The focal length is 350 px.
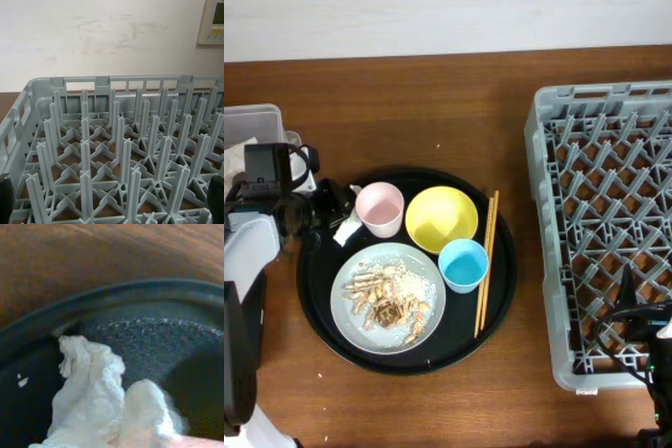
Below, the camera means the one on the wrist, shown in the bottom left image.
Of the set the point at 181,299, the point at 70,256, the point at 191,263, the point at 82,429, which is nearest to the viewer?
the point at 82,429

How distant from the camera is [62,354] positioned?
14.3 cm

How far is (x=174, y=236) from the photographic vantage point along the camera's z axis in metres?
0.192

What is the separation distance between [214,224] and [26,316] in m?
0.133

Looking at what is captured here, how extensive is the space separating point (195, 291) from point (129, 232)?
43 millimetres

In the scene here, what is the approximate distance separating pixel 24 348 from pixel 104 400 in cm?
3.6

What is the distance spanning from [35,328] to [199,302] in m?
0.089

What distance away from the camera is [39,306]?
0.472 ft

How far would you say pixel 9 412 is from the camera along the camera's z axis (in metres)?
0.131

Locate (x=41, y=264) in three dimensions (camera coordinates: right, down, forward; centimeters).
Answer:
(-2.9, -2.9, 14.5)

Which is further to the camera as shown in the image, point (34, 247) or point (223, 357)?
point (223, 357)

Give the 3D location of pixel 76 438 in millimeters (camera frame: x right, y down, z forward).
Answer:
(-13, 36, 122)

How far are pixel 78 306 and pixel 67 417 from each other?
0.044m

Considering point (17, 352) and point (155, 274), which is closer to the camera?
point (17, 352)

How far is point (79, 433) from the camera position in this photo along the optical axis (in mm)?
123

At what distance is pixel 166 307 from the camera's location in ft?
0.570

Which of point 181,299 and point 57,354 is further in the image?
point 181,299

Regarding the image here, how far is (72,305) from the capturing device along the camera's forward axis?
0.461ft

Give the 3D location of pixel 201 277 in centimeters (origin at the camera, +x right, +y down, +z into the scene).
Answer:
(4.9, -3.2, 20.4)

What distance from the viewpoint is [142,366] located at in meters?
0.171

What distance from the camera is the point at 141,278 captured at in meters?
0.177

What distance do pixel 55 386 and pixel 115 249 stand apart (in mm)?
71

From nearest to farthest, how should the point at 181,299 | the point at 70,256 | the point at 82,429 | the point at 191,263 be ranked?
the point at 82,429 < the point at 70,256 < the point at 181,299 < the point at 191,263
